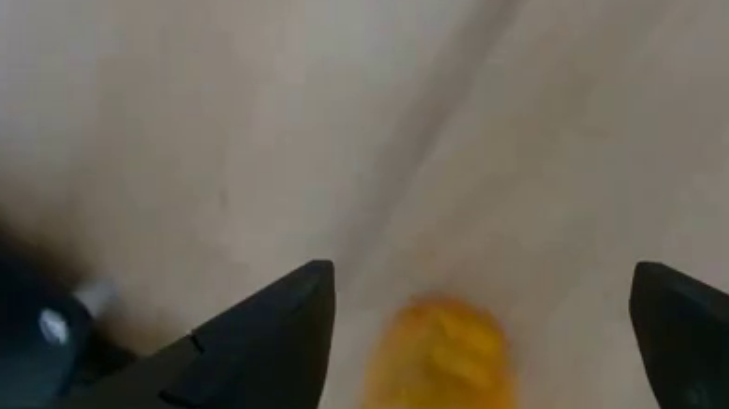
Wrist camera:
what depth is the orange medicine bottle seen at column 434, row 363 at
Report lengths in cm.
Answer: 13.9 cm
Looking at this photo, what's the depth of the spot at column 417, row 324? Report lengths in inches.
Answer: 6.2 in
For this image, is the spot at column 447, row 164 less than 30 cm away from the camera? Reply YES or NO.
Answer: YES
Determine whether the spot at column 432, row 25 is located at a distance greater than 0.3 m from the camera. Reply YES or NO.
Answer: NO
